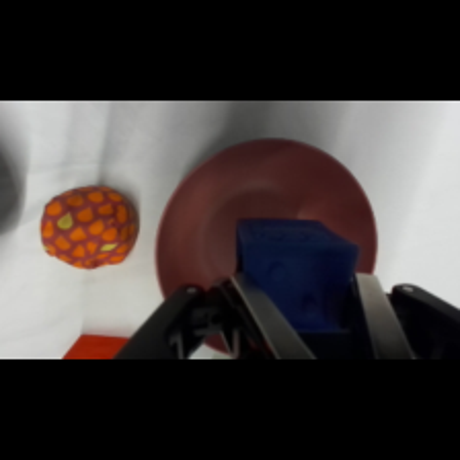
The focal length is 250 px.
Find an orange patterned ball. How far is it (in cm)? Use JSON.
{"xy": [89, 226], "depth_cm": 17.7}
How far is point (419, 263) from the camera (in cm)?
27.6
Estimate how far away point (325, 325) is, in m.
0.120
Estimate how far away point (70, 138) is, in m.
0.214
